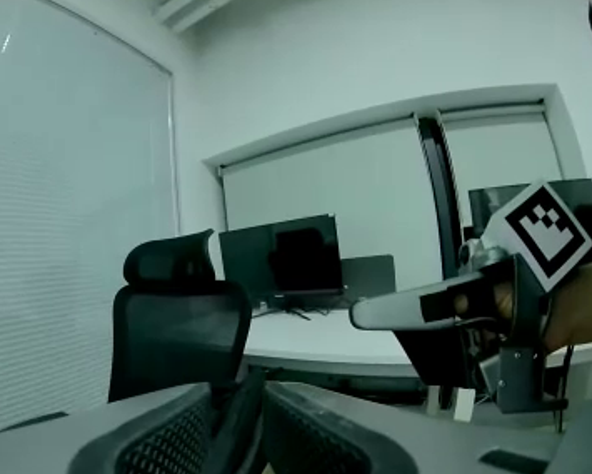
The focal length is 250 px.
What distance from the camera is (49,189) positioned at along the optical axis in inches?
26.67

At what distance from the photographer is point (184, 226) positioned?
143.9 cm

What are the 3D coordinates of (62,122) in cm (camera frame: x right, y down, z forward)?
(-95.4, -53.0, 74.6)

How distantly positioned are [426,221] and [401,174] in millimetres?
309

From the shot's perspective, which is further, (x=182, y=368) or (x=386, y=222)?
(x=386, y=222)

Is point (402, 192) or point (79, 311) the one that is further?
point (402, 192)

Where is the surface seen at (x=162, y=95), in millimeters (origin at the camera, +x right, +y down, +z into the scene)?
(-827, -962, 1409)

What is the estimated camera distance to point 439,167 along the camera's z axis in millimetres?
1524

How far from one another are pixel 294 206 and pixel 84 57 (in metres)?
1.495

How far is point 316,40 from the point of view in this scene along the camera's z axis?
5.066 feet

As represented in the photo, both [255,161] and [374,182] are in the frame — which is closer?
[374,182]

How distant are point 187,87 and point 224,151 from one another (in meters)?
0.611

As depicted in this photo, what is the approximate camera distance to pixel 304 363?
754mm

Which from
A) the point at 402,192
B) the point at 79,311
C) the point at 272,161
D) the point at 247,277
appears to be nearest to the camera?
the point at 79,311

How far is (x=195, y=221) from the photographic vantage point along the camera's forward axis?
154.5 centimetres

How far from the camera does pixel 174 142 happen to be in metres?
1.459

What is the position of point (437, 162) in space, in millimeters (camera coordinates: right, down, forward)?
(888, -462, 1527)

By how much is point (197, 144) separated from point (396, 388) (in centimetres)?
222.4

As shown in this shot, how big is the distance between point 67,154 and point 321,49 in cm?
162.7

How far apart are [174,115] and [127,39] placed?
587 mm

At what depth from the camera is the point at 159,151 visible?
4.371 ft

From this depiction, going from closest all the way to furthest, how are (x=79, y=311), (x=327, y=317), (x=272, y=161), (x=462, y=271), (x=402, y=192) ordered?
(x=462, y=271) → (x=79, y=311) → (x=327, y=317) → (x=402, y=192) → (x=272, y=161)

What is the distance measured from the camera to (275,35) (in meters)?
1.638
